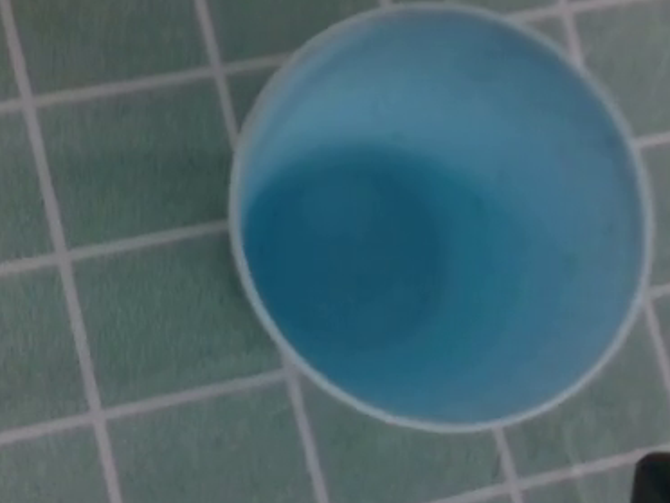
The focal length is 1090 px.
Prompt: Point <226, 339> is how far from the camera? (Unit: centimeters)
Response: 28.9 centimeters

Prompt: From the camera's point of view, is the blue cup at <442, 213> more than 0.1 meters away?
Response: yes

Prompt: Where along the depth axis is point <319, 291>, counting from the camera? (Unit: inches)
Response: 11.7 inches

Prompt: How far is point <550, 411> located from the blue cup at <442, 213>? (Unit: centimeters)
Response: 6.3 centimeters

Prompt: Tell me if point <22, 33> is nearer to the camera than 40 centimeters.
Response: yes

